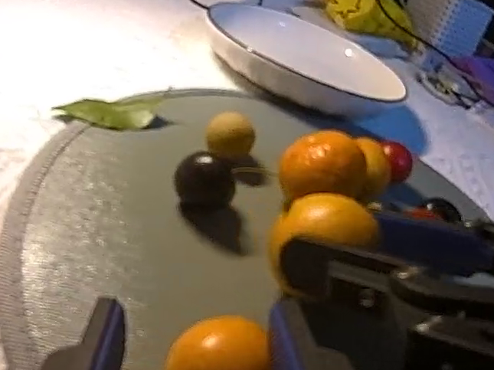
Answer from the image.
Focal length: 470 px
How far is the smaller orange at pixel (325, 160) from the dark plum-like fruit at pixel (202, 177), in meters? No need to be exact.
About 0.06 m
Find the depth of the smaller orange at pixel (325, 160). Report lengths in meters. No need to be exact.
About 0.21 m
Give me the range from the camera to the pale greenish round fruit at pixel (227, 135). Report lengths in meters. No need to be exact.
About 0.23 m
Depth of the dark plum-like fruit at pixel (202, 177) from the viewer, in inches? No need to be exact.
About 8 in
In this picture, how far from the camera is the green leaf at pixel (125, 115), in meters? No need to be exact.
About 0.25 m
